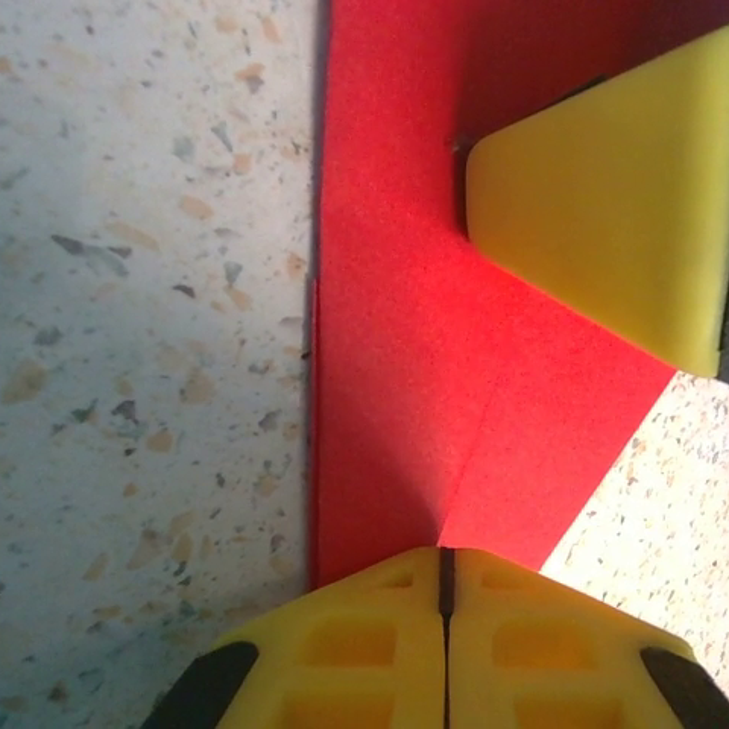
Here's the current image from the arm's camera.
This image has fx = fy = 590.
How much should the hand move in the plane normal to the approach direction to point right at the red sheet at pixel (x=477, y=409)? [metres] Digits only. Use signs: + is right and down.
(0.005, -0.023)
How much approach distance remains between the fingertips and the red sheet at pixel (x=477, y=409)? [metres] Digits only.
0.014
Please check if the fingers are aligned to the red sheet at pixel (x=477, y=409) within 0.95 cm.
no
